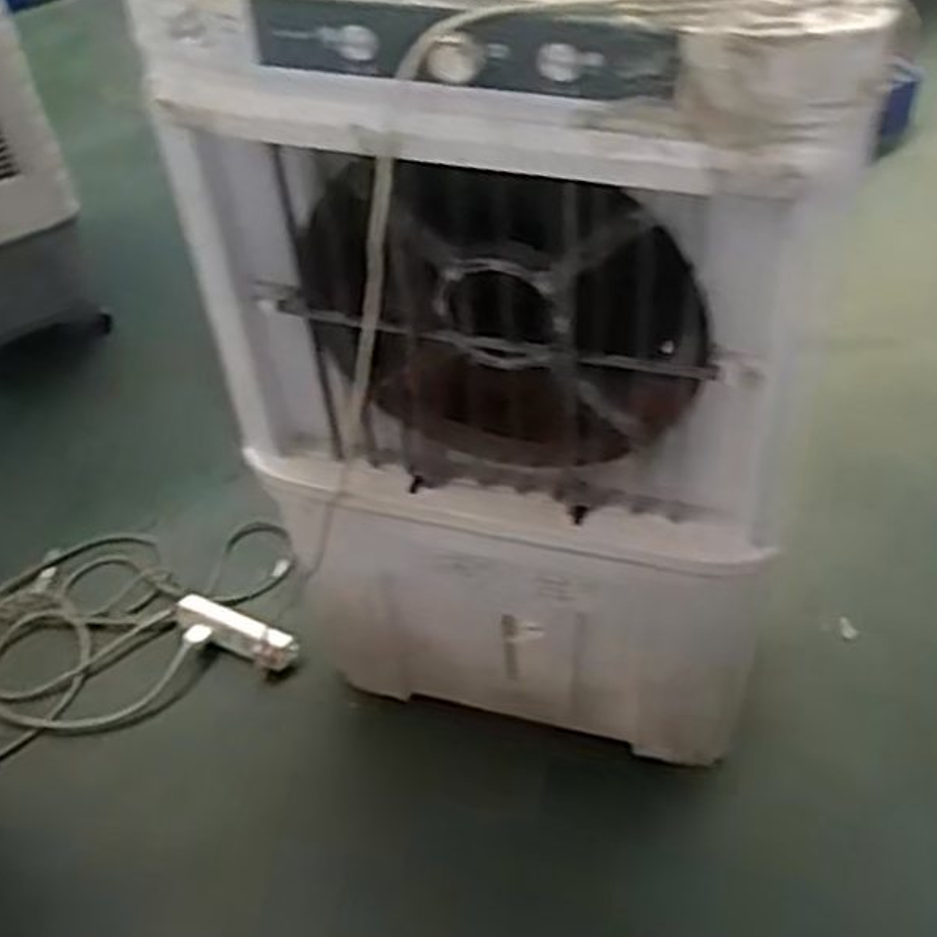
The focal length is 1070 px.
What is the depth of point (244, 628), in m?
1.770
